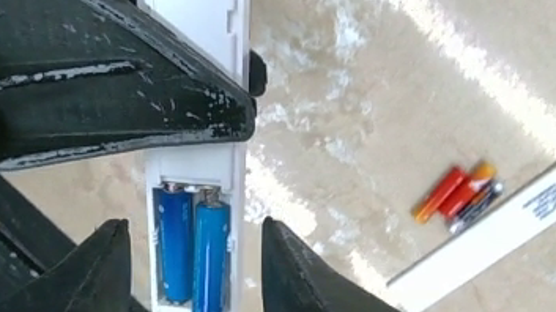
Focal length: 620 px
How deep is the seated blue battery at (175, 204) relative to the fingertips, in the gripper's pointing direction?
About 0.030 meters

Verify: TCP axis passes within 0.02 meters of the seated blue battery at (175, 204).
No

